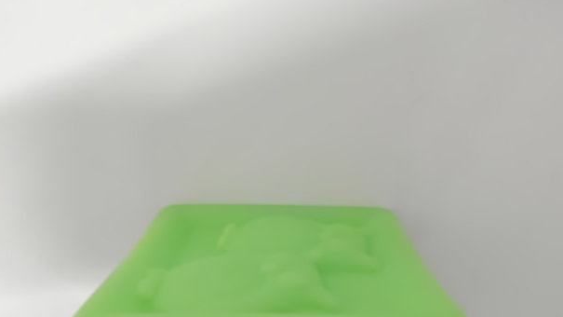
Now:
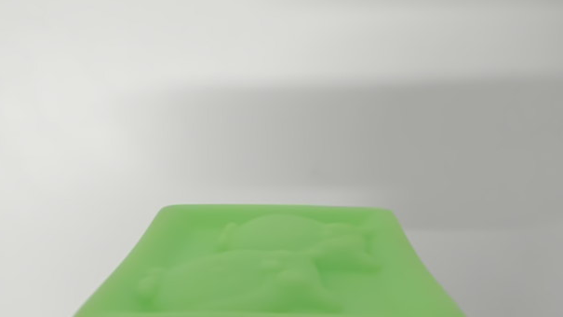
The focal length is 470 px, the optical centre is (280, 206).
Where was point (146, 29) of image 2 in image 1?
out of view
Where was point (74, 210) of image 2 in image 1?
out of view
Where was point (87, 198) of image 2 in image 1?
out of view
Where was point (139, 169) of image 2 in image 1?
out of view
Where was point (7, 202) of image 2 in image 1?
out of view
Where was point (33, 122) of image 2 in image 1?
out of view
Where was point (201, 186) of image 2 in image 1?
out of view
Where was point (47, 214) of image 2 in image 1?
out of view
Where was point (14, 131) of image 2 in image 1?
out of view
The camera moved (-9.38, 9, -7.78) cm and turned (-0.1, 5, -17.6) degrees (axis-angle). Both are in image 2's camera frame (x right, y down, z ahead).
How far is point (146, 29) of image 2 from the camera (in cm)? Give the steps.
Same point in image 1: out of view, so can't triangulate
Estimated depth ≈ 19.6 cm
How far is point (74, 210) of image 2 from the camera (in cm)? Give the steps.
Same point in image 1: out of view, so can't triangulate
Estimated depth ≈ 21.9 cm
